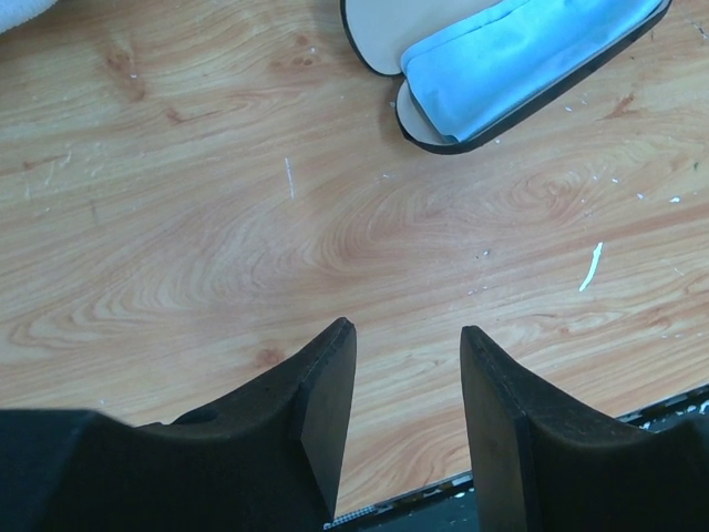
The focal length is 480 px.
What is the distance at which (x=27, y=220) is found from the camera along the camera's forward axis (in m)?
0.266

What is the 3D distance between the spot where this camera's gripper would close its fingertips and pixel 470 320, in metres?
0.157

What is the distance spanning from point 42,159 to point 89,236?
44mm

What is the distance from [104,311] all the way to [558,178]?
0.897 ft

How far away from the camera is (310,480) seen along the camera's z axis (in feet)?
0.293

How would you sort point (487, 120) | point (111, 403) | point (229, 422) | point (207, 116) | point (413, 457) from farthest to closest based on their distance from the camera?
1. point (413, 457)
2. point (111, 403)
3. point (207, 116)
4. point (487, 120)
5. point (229, 422)

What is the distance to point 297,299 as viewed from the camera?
283mm

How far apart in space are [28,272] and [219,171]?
4.44 inches

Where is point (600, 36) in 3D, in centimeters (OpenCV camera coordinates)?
(12.8, -11.9, 23.5)

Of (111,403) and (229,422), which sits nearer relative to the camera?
(229,422)

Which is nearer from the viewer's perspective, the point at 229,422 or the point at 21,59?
the point at 229,422

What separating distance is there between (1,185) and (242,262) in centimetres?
12.3

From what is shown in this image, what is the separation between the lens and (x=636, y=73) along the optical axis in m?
0.277

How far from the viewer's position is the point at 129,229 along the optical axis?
27.0cm

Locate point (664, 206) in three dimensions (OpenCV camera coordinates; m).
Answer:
(0.202, -0.039, 0.291)

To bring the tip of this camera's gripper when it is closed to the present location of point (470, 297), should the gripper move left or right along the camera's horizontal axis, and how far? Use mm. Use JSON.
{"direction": "right", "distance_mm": 56}

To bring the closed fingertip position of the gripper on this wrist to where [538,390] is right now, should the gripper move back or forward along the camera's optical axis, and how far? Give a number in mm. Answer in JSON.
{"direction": "back", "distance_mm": 61}

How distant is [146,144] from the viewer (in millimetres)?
264

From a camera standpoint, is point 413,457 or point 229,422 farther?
point 413,457

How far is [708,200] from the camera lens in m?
0.293

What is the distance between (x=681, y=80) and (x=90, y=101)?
342 mm

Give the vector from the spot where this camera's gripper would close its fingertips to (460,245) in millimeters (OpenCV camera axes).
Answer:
(48, -32, 137)

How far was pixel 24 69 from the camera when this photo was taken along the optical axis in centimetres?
25.5

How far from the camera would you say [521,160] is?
28.0 cm

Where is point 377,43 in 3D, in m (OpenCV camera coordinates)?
(0.013, -0.117, 0.253)

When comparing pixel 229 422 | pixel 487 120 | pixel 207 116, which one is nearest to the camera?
pixel 229 422

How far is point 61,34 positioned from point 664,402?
42.5 cm
